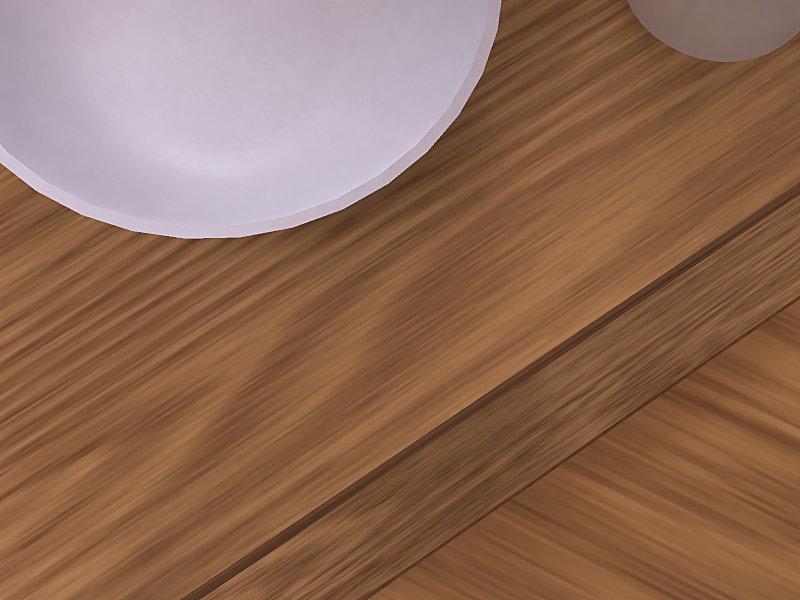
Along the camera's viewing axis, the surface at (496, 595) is 24.6 in out.
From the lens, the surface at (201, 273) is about 13.9 in away.
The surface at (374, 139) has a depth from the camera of 13.8 in.
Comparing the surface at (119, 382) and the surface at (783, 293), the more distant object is the surface at (783, 293).
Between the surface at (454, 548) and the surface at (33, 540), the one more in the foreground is the surface at (33, 540).
